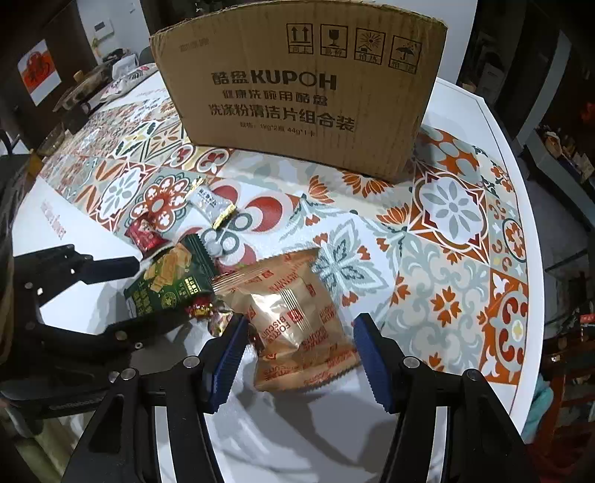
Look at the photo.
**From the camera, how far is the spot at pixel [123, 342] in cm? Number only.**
9

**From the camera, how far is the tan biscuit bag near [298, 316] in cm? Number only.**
11

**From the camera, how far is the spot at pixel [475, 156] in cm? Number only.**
21

